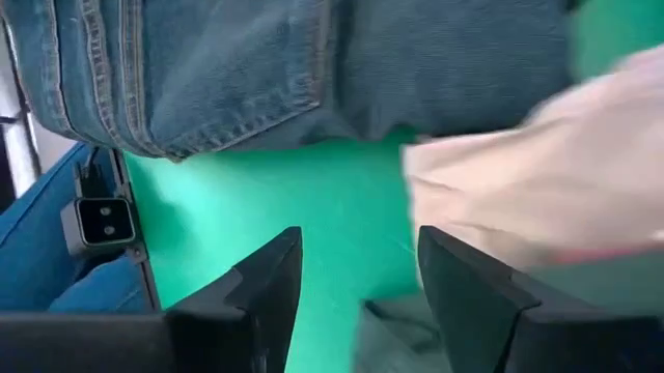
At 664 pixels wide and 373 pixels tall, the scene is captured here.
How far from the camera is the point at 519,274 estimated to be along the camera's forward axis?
0.230ft

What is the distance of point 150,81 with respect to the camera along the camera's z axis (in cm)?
23.4

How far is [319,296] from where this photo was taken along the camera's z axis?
0.252 meters

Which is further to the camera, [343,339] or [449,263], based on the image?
[343,339]

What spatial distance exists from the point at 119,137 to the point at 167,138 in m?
0.042

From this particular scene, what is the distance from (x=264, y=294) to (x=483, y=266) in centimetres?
4.8

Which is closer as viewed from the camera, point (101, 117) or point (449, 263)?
point (449, 263)

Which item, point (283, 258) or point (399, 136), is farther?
point (399, 136)

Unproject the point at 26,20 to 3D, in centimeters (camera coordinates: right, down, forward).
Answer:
(-21.0, -11.6, 23.0)

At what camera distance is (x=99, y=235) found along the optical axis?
0.293 m

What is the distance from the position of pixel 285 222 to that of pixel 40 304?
386 millimetres

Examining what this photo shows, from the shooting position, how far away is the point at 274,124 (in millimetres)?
211

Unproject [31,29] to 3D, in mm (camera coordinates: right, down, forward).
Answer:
(-208, -110, 231)

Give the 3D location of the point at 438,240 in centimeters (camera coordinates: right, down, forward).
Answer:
(3.0, 1.5, 9.4)

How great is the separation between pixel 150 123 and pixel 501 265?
238 mm

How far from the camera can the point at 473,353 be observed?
0.252 ft

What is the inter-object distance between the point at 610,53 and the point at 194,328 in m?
0.245

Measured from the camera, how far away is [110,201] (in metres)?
0.314

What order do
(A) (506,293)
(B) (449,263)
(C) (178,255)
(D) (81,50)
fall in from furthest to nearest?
(C) (178,255) → (D) (81,50) → (B) (449,263) → (A) (506,293)

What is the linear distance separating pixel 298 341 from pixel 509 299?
0.224 meters

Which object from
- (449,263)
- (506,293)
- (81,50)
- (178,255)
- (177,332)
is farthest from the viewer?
(178,255)

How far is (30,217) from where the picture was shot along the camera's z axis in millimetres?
409

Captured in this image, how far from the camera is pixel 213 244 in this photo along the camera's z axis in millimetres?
295
